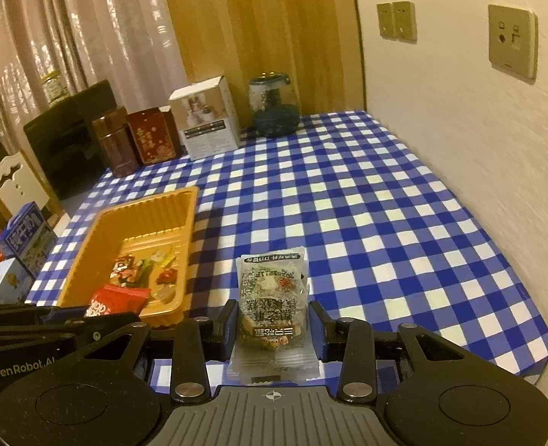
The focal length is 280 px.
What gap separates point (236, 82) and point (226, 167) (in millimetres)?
283

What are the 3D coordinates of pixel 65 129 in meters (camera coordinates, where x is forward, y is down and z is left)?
(0.800, -0.352, 0.755)

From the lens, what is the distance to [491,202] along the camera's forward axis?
0.338 metres

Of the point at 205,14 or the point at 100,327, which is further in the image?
the point at 205,14

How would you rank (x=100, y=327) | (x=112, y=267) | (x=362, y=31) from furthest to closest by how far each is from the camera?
(x=362, y=31) → (x=112, y=267) → (x=100, y=327)

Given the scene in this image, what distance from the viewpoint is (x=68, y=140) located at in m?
0.827

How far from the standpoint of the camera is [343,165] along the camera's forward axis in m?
0.573

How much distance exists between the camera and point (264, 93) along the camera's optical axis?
2.188ft

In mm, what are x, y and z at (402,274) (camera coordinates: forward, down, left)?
(339, 64, -166)

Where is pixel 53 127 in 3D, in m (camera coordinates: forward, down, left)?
(0.784, -0.367, 0.813)

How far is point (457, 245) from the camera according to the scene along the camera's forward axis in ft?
1.158

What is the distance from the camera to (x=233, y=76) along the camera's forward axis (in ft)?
2.391

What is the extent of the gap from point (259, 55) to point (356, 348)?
802mm

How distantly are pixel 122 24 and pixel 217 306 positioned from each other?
1686 mm

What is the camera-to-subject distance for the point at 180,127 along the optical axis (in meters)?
0.676

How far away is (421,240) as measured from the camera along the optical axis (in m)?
0.376

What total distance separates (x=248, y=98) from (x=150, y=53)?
105.7cm

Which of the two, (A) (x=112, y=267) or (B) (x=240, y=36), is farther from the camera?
(B) (x=240, y=36)

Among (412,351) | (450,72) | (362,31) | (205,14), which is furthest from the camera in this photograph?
(362,31)

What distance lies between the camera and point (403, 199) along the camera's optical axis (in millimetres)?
455

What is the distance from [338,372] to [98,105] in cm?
114.4

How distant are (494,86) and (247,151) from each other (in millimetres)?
565

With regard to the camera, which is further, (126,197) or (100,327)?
(126,197)
